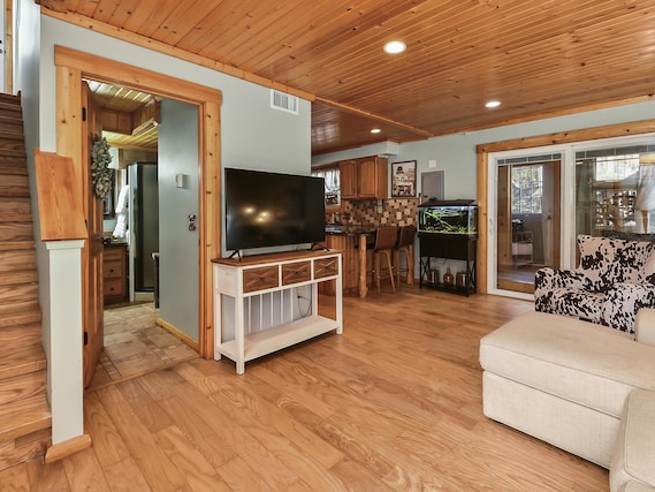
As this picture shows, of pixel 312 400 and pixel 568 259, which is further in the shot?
pixel 568 259

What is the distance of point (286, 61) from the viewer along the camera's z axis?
9.13ft

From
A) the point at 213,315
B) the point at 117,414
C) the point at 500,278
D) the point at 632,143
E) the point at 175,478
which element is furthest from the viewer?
the point at 500,278

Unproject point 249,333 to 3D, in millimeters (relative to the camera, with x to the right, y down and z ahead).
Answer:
(-683, 760, 2993)

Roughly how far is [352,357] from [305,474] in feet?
4.33

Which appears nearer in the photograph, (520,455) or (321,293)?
(520,455)

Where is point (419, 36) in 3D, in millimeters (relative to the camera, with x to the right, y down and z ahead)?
(648, -1482, 2489)

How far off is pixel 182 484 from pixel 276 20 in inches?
102

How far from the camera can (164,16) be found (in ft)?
7.06

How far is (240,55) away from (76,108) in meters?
1.22

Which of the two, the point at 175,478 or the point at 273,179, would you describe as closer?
the point at 175,478

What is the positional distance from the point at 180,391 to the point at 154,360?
616 millimetres

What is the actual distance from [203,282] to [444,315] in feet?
8.83

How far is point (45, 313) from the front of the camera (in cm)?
178

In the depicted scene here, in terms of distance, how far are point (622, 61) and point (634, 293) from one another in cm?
190

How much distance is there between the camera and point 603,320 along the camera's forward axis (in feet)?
9.33

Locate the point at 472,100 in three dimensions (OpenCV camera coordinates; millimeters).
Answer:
(1614, -1620, 3952)

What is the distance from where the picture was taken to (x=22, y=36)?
3.14 metres

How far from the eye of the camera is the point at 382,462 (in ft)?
5.28

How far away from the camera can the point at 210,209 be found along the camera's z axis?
2737 millimetres

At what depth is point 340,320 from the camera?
3331 millimetres

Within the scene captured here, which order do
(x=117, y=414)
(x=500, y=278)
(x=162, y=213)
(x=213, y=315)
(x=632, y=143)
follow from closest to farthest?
1. (x=117, y=414)
2. (x=213, y=315)
3. (x=162, y=213)
4. (x=632, y=143)
5. (x=500, y=278)

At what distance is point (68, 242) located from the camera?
1.59 metres
